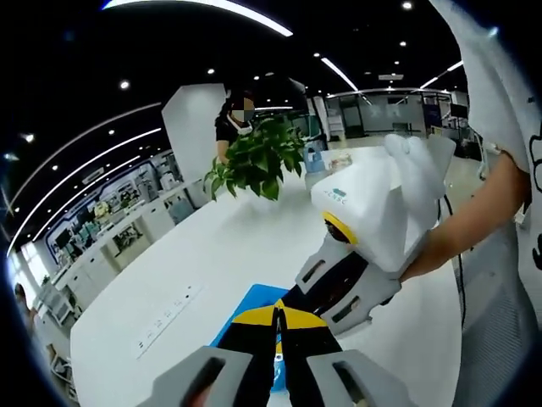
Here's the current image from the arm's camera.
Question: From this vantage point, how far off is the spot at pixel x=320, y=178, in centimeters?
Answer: 68.8cm

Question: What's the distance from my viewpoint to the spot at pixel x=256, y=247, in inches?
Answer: 20.5in

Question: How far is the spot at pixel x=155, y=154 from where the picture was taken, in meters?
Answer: 3.779m

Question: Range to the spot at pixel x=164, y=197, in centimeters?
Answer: 241.2cm

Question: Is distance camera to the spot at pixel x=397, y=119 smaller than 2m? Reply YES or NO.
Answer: NO

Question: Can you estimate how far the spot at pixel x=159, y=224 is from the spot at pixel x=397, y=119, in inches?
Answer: 260.6in

